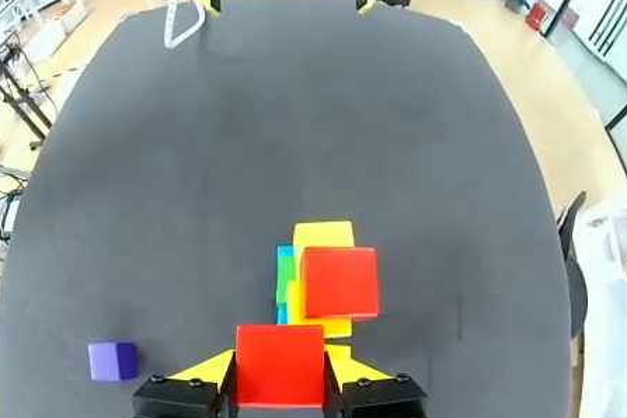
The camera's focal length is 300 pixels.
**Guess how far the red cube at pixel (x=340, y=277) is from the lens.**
Roughly 4.7 inches

